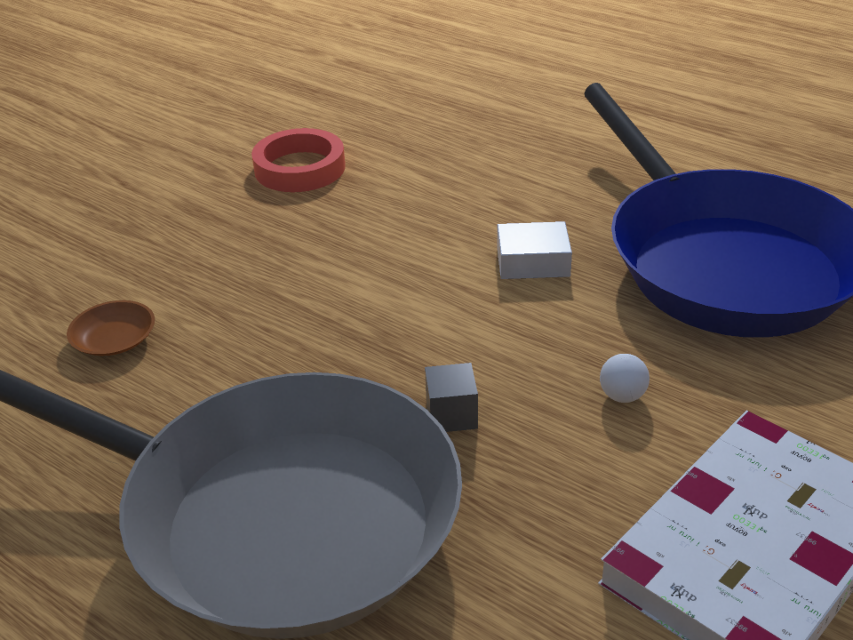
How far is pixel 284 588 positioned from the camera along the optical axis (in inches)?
28.08

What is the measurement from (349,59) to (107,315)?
1.956ft

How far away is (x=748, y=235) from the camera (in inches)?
40.66

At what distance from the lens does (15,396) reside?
0.79 meters

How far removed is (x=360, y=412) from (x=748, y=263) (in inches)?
16.52

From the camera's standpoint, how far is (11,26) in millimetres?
1536

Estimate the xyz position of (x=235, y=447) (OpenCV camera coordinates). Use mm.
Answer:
(-151, 100, 818)

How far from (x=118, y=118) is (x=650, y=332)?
73.3 cm

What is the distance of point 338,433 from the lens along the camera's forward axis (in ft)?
2.72

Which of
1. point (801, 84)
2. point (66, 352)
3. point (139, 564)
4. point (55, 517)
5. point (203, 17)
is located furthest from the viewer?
point (203, 17)

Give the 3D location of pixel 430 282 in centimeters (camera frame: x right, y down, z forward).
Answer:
(0.4, -3.6, 99.5)

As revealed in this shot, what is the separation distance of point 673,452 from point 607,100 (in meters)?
0.47

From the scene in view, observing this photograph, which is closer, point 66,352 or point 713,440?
point 713,440

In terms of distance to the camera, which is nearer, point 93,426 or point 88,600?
point 88,600

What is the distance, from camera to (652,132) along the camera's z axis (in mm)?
1213

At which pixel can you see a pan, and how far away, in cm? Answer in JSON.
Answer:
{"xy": [277, 498], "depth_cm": 77.9}

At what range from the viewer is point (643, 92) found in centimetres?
129.7

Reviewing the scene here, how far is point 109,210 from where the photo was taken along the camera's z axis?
3.670ft
